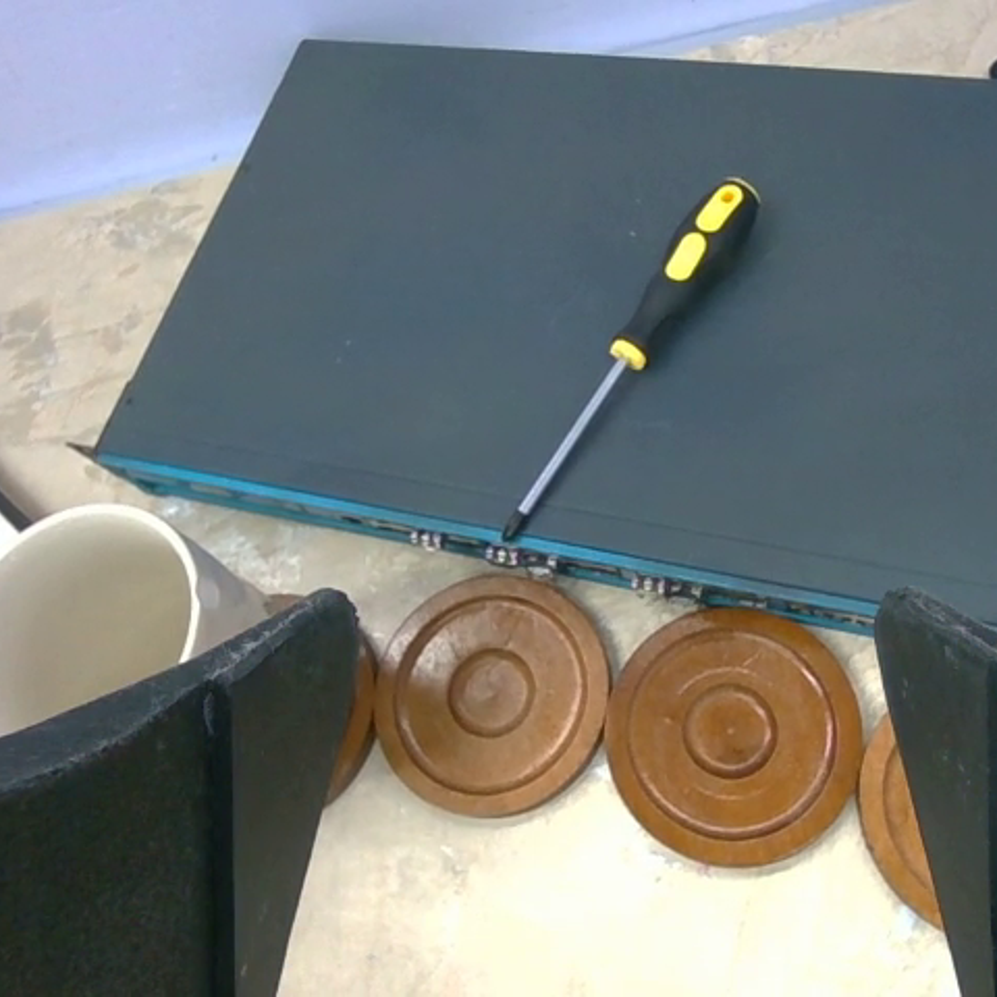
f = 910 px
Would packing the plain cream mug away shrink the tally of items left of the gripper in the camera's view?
Yes
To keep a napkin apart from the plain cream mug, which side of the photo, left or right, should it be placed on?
Right
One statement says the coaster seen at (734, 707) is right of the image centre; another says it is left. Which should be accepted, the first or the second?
The first
